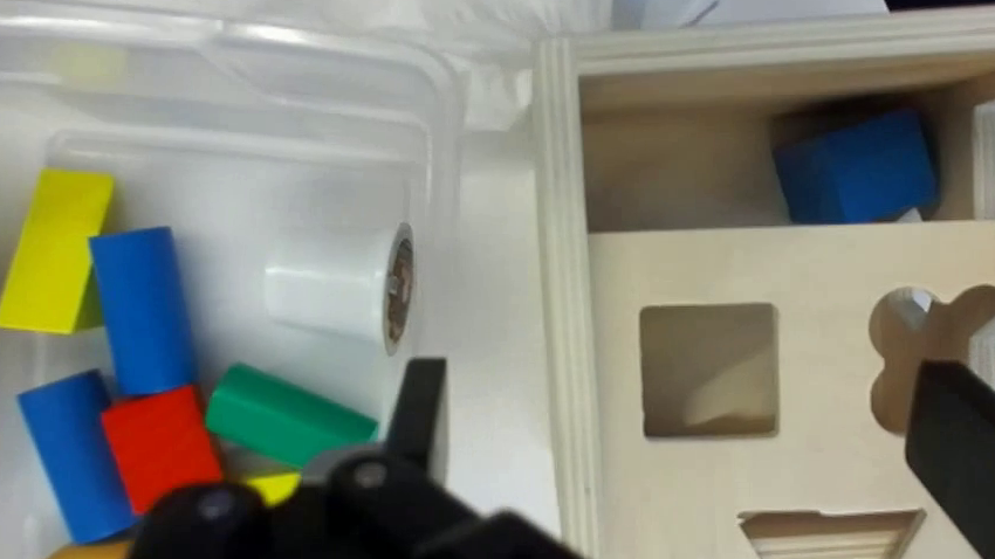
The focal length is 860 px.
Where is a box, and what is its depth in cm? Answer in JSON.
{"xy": [782, 459], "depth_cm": 22.7}
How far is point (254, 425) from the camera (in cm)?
32.2
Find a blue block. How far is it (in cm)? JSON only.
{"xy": [64, 406], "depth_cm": 32.1}
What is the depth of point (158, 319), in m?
0.32
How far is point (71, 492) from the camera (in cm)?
32.4
